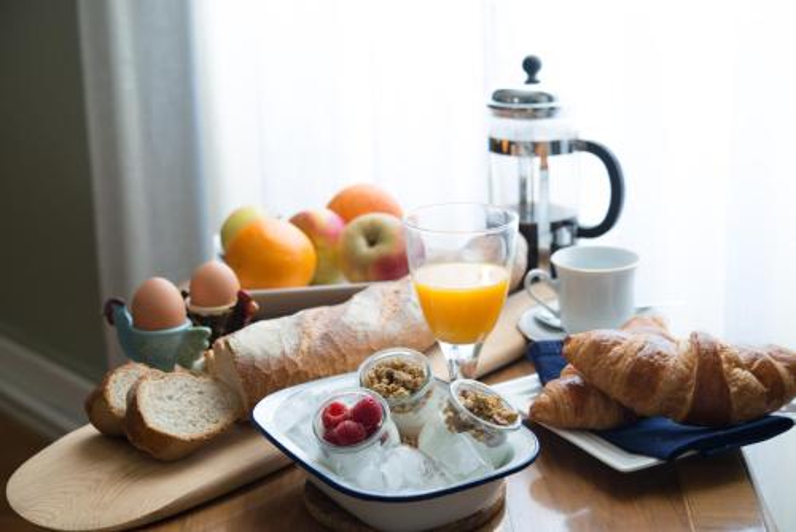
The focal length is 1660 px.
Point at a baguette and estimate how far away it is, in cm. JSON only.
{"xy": [319, 341], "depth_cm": 138.6}
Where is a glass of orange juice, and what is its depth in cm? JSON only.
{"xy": [460, 274], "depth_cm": 136.3}
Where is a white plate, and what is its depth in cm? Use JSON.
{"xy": [577, 437], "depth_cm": 128.3}
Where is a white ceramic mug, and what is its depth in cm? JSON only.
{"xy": [589, 285], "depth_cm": 141.6}
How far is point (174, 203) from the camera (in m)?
2.108
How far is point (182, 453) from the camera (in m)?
1.292
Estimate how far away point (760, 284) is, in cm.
155.1
